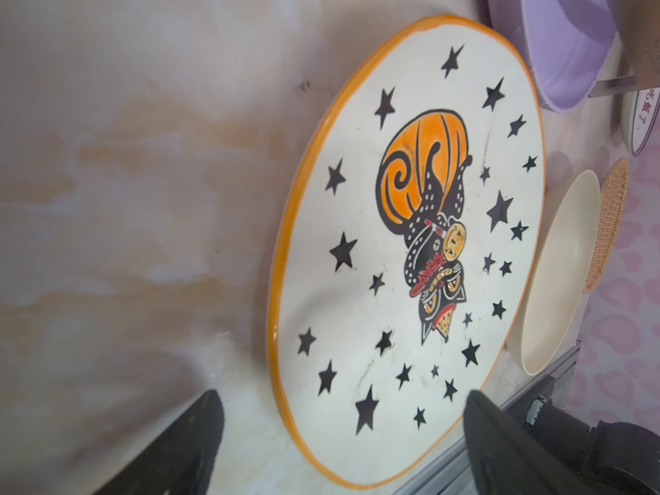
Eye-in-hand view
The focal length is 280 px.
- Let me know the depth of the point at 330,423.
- approximately 4.9 inches
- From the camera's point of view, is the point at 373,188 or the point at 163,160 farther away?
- the point at 373,188
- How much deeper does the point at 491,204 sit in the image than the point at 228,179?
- approximately 3.5 inches
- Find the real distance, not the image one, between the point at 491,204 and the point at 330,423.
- approximately 6.3 inches
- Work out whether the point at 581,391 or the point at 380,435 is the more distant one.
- the point at 581,391
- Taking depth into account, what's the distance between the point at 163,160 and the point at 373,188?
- approximately 2.9 inches
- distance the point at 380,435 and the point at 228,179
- approximately 5.7 inches
